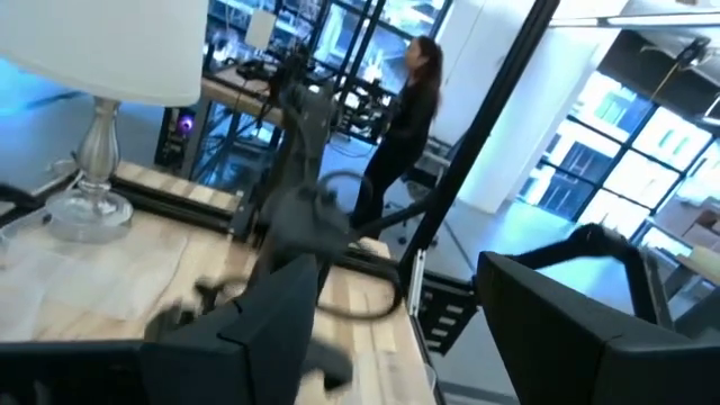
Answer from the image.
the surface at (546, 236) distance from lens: 4925 millimetres
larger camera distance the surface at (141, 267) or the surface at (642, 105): the surface at (642, 105)
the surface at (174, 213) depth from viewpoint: 771 millimetres
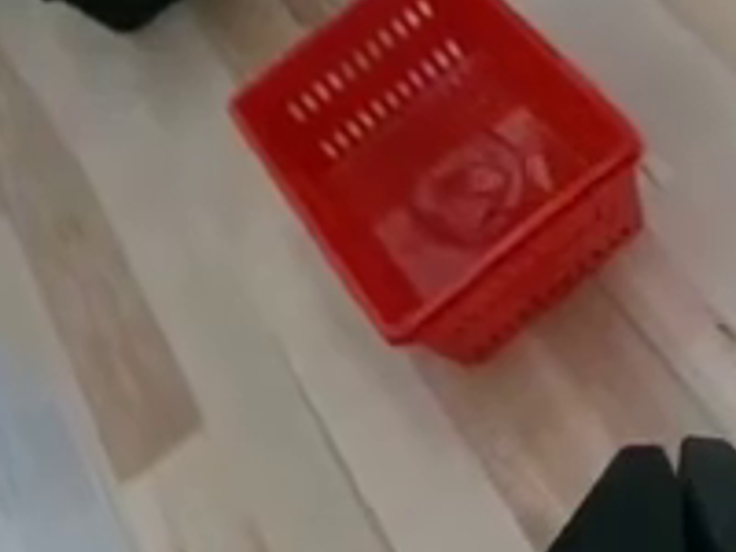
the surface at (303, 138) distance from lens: 529 millimetres
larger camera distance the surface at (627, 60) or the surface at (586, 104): the surface at (627, 60)
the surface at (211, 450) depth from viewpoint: 513 millimetres
